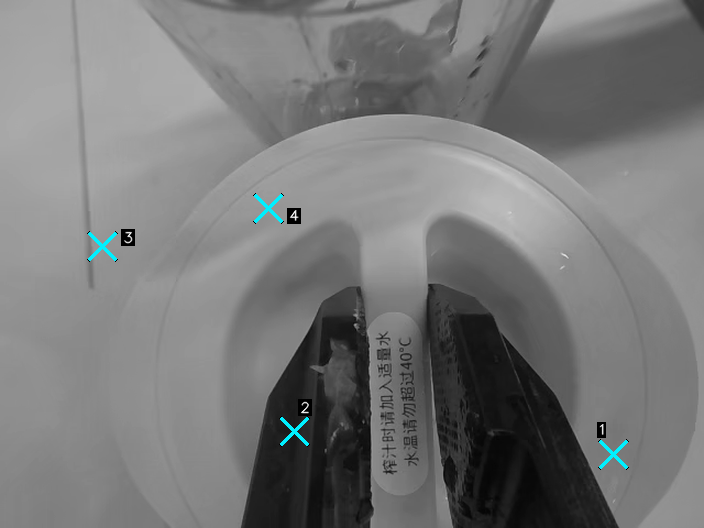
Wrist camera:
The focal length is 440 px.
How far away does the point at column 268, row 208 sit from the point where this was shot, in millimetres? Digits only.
110
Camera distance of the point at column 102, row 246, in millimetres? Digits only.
247
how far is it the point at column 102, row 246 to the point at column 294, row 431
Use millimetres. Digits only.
231
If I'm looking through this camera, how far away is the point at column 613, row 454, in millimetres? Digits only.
90
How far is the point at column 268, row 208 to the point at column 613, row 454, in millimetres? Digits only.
96
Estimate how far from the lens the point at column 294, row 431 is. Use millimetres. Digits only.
61
